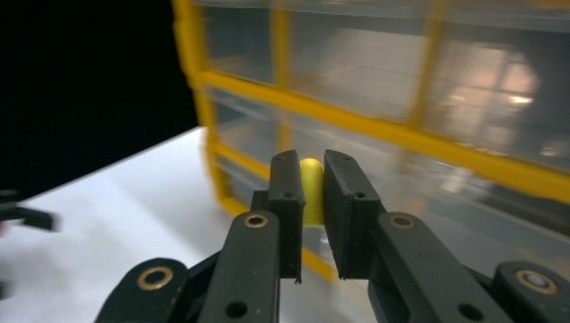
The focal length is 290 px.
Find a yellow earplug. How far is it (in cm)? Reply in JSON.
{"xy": [311, 166], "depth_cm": 10.0}
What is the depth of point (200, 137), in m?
0.64
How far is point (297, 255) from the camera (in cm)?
8.0
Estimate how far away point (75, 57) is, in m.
0.75
